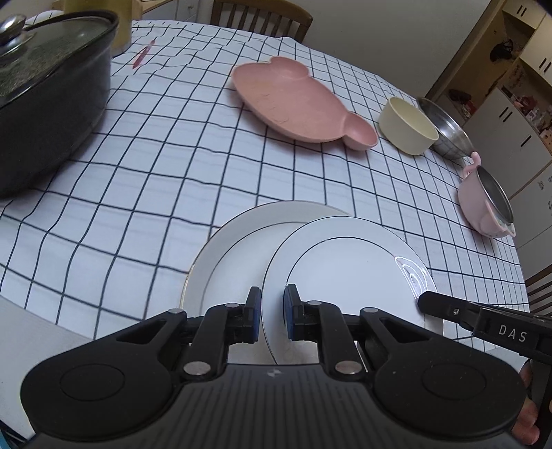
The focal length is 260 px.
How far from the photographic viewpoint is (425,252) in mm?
296

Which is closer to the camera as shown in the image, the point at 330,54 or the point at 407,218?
the point at 407,218

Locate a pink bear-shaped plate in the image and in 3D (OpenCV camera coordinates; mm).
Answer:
(297, 104), at (37, -195, 366)

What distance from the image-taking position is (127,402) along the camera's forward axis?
4.1cm

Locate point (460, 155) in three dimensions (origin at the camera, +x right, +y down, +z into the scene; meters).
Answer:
(0.390, -0.156, 0.421)

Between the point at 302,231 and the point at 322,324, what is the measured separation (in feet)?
0.349

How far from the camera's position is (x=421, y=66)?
100.0cm

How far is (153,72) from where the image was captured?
1.055 feet

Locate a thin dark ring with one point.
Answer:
(348, 237)

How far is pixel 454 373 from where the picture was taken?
0.157 feet

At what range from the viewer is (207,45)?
1.349 feet

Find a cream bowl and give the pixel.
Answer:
(408, 126)

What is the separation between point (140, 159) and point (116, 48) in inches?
12.12

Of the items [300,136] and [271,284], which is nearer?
[271,284]

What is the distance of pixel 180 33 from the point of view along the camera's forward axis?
41.3 centimetres

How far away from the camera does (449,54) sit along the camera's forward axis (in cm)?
88.1

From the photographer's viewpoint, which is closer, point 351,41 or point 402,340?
point 402,340

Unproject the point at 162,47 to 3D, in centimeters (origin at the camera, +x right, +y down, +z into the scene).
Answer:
(-21.2, -35.1, 37.1)

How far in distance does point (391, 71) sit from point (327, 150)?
117.5cm

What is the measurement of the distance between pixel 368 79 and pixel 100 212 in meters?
0.636
